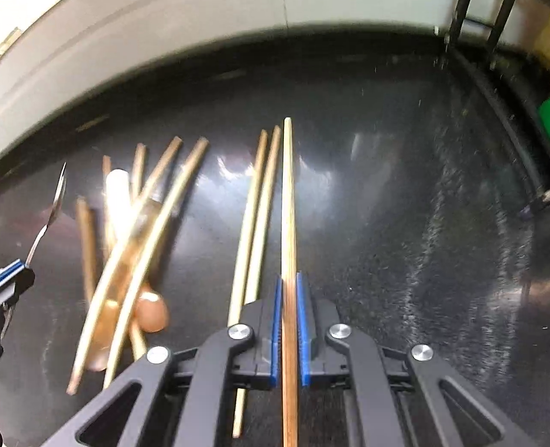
* **depth reading for point (105, 355):** 15.4 centimetres
* **measured depth of point (255, 369):** 6.7 centimetres
* **more distant: point (159, 55) or point (214, 297):** point (159, 55)
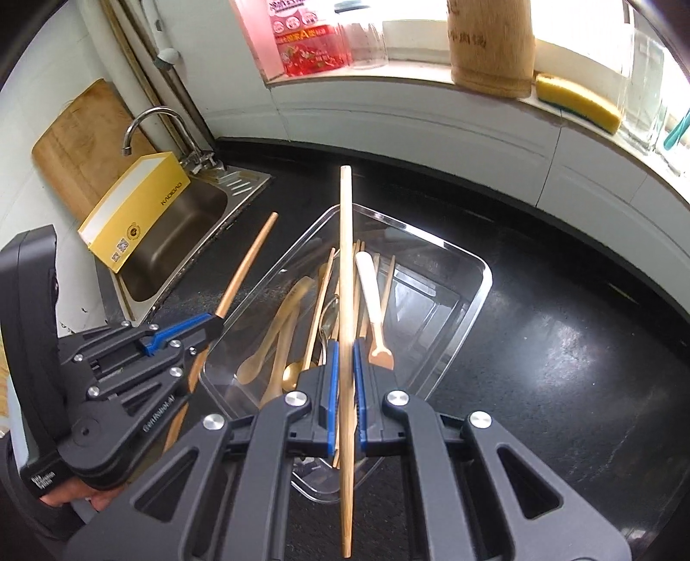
* **depth reading for point (403, 248):** 29.9 centimetres
* **measured depth of point (397, 127):** 30.8 centimetres
* **more distant: point (556, 212) or point (373, 183):** point (373, 183)
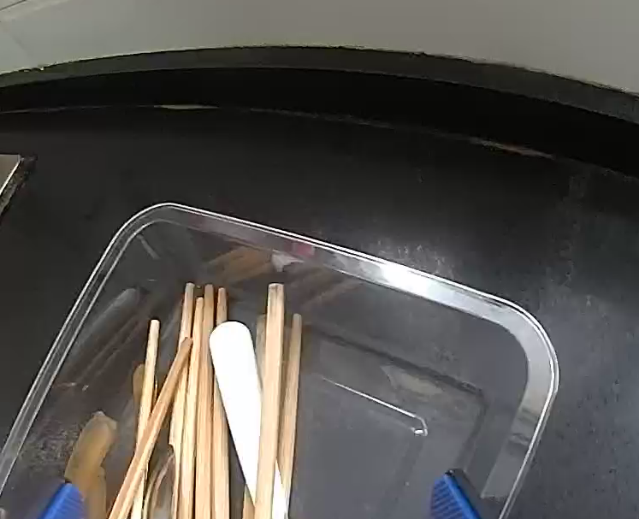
* **depth reading for point (222, 416):** 22.3 centimetres
* **measured depth of point (303, 476):** 20.6 centimetres
* **more distant: point (518, 373) or point (111, 298):** point (111, 298)
